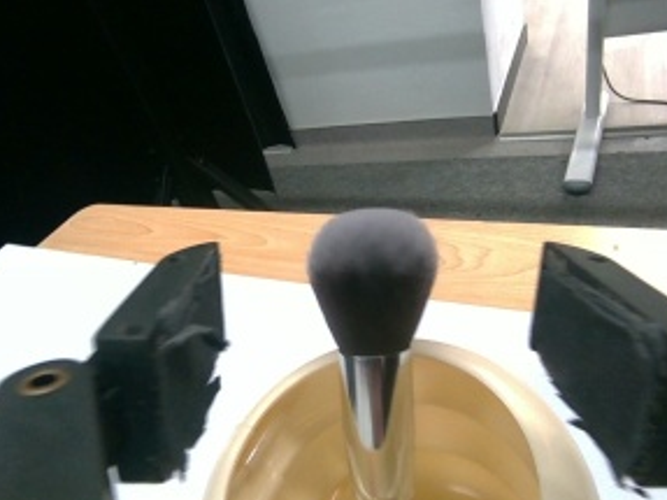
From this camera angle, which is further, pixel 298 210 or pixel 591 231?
pixel 298 210

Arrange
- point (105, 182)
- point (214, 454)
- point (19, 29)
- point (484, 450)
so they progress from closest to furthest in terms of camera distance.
1. point (484, 450)
2. point (214, 454)
3. point (19, 29)
4. point (105, 182)

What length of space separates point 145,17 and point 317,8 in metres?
0.561

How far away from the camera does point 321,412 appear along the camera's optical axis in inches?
6.53

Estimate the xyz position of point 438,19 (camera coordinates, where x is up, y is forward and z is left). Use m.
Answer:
(0.680, 1.497, -0.309)

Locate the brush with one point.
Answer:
[373, 282]

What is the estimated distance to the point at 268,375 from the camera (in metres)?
0.289

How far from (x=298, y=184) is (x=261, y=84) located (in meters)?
0.405

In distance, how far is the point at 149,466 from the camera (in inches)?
2.87

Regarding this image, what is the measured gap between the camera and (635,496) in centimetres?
19.6

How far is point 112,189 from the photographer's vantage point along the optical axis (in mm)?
1342

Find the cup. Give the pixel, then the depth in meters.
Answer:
[549, 454], 0.117 meters

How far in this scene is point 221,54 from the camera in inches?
51.86

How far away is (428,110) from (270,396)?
1.670 meters

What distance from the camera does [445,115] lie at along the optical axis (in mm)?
1693

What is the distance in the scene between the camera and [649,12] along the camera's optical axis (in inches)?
51.50

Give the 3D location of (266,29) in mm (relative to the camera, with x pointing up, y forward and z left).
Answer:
(749, 1717, 229)

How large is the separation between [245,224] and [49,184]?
3.067 ft

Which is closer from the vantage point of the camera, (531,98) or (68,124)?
(68,124)
